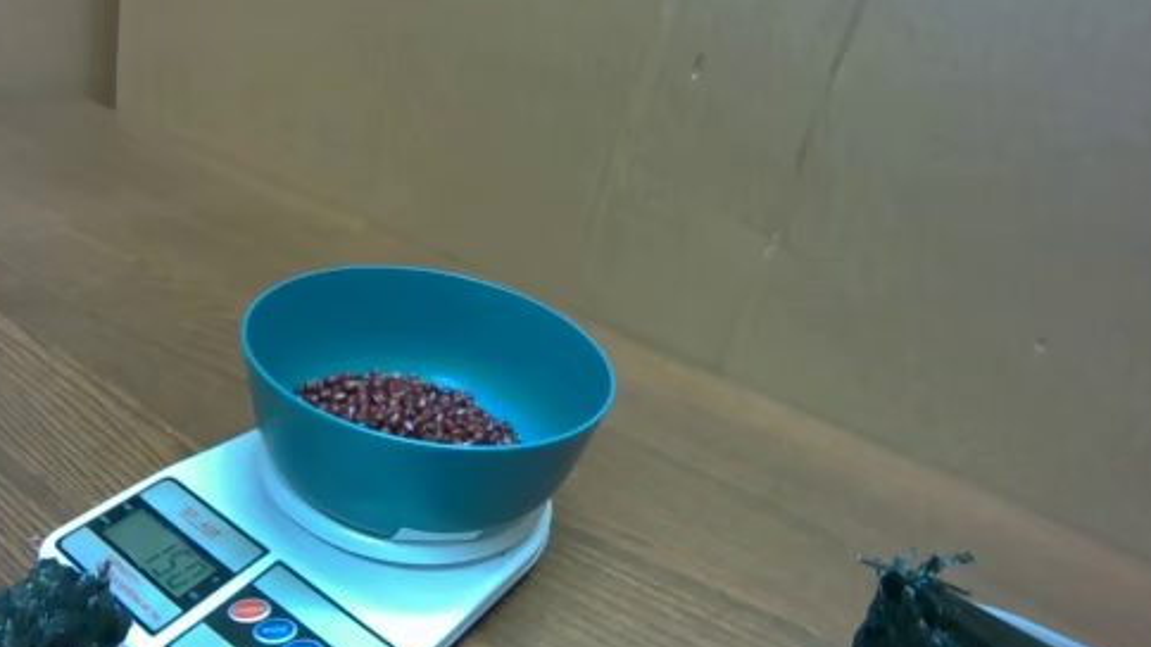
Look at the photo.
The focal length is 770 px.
Vertical direction of the blue bowl at (431, 324) from the white scale at (298, 614) in the frame: up
to get centred horizontally in the frame, the white scale at (298, 614) needs to go right.
